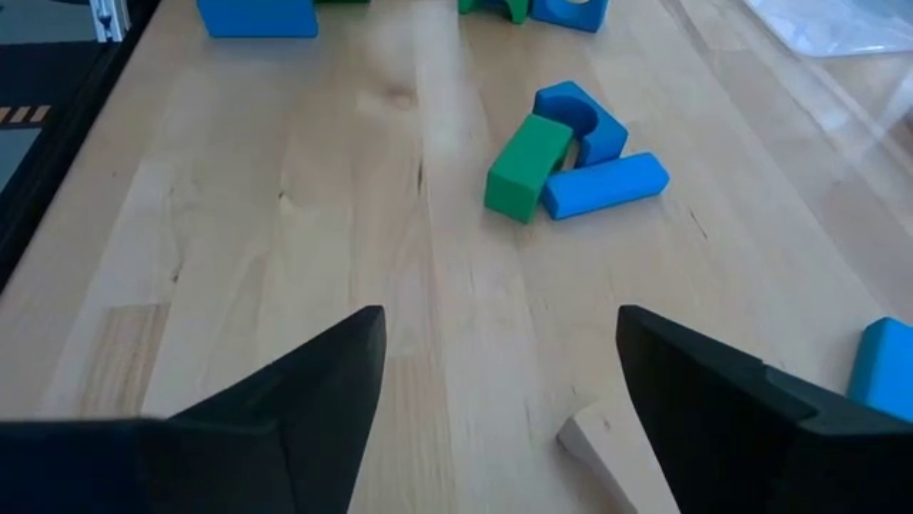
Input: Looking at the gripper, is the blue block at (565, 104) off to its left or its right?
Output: right
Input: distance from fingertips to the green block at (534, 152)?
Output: Approximately 18.4 cm.
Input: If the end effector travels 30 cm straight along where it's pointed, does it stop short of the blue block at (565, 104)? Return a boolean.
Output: False
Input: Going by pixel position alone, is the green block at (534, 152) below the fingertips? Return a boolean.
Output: False.
